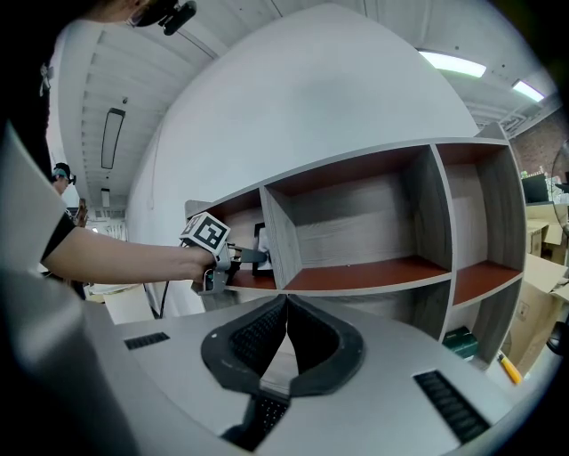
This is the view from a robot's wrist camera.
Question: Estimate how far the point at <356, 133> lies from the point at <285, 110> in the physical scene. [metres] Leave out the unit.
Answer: 0.250

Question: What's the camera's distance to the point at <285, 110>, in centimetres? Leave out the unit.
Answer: 36.9

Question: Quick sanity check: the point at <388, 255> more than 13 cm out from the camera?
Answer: yep

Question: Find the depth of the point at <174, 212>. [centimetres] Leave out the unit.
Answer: 69.0

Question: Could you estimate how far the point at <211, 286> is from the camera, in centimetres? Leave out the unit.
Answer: 24.6

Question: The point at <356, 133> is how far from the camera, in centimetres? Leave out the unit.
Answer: 29.0

